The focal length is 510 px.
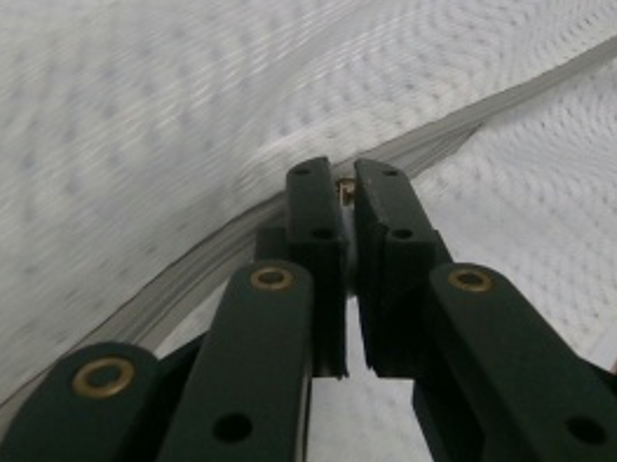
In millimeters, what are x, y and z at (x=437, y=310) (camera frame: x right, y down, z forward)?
(18, 11, 72)

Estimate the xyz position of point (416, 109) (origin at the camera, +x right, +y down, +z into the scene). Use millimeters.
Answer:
(34, -39, 160)

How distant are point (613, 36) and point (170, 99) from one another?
17.7 centimetres

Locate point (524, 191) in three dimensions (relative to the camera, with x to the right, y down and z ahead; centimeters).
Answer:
(6.9, -1.3, 16.3)

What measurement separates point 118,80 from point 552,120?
0.144 metres

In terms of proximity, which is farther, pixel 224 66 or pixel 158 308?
pixel 224 66

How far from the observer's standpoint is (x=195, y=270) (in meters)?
0.105

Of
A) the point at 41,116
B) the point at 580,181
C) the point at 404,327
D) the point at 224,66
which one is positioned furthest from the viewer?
the point at 580,181

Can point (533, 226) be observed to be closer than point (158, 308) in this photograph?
No

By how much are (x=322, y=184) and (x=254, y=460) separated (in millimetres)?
63

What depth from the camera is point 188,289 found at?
0.340 feet

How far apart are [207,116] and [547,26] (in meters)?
0.141

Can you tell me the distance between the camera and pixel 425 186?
0.492 feet

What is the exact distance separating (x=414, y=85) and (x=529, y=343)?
118 millimetres

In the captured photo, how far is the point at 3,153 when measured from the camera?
101mm

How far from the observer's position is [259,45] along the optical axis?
14.4 cm

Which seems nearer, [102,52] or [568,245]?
[102,52]

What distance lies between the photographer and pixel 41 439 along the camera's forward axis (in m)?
0.052

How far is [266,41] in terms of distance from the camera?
145 millimetres

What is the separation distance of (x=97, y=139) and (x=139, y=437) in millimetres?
65

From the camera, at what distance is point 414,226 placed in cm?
8.4

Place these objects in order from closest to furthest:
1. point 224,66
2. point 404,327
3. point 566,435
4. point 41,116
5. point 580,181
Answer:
point 566,435, point 404,327, point 41,116, point 224,66, point 580,181

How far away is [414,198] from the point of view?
0.309 feet
